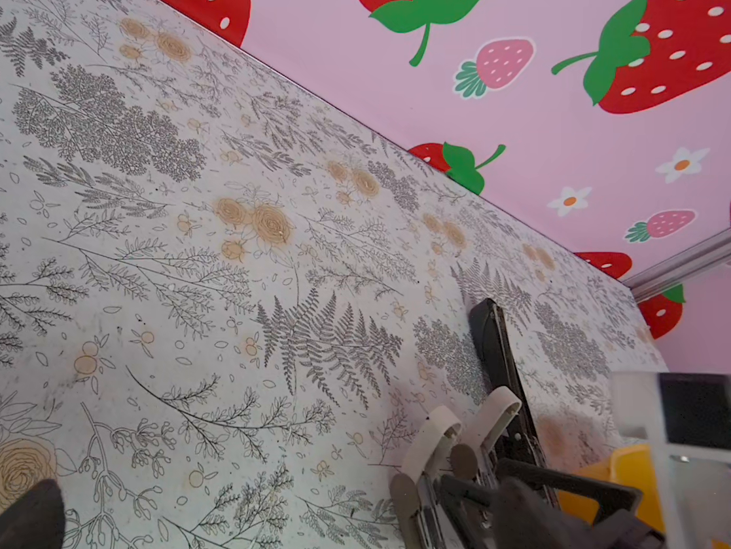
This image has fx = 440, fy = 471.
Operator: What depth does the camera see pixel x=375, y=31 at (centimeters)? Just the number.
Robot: 55.3
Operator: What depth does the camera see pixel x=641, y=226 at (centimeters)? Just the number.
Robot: 85.6
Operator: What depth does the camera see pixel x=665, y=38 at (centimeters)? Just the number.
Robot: 60.4
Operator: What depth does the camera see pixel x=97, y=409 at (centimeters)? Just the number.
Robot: 23.9
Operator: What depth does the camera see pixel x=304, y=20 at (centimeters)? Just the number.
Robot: 53.1
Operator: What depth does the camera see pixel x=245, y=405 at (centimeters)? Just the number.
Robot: 30.3
